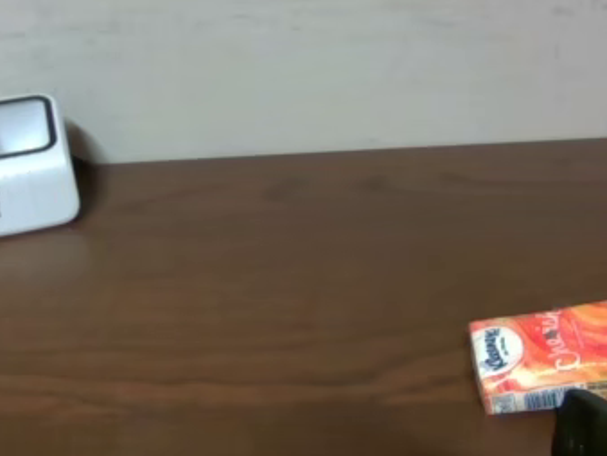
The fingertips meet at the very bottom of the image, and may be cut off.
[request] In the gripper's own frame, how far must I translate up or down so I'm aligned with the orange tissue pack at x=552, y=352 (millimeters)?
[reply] 103mm down
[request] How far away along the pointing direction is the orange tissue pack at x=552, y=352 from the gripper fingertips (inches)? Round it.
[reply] 7in
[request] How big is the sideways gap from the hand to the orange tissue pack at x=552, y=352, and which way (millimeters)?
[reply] 151mm to the right
